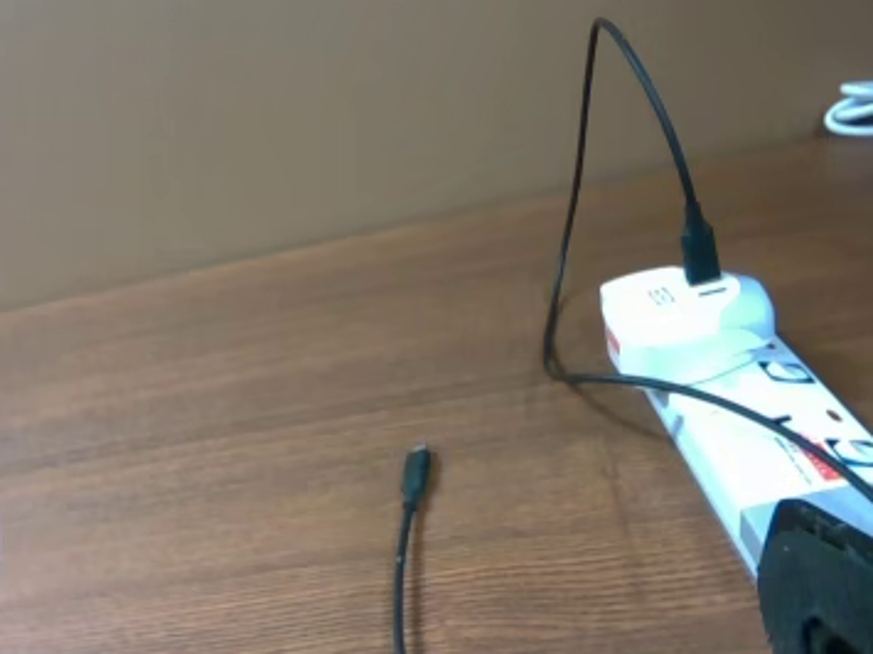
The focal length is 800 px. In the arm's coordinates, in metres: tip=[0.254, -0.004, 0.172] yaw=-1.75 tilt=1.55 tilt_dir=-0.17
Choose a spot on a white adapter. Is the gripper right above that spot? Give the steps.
White adapter: at (689, 333)
Where the gripper would land: below the image
Error right in the image ≈ 0.101 m
Error up in the image ≈ 0.215 m
Image right, in the arm's axes = (cos(yaw), sin(yaw)) = (cos(-1.75), sin(-1.75)) = (-0.178, -0.984)
Image up, in the arm's axes = (-sin(yaw), cos(yaw)) = (0.984, -0.178)
Move = error right × image right + error up × image up = 0.101 × (-0.178, -0.984) + 0.215 × (0.984, -0.178) = (0.194, -0.138) m
Goal = tip + move = (0.254, -0.004) + (0.194, -0.138) = (0.448, -0.142) m
Distance to move = √(0.194² + (-0.138)²) = 0.238 m
Lined up (within 0.02 m)? 0.238 ≥ 0.02, so no
